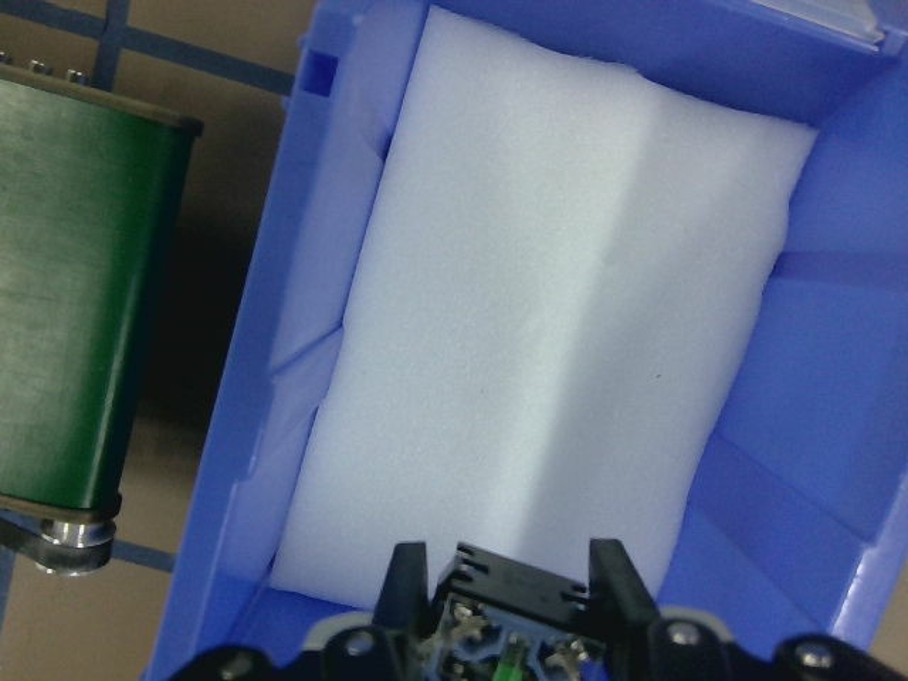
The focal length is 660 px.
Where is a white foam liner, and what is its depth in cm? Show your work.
Location: (568, 325)
Edge pixels: (351, 296), (719, 406)
Span in the image = √((719 − 351)² + (406 − 296)²) = 384 px
True span ≈ 17.0 cm
Depth = focal length × true span / span in the image = 660 × 17.0 / 384 = 29.2 cm
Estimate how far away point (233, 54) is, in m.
0.30
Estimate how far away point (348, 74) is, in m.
0.17
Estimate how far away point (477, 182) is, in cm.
28.0
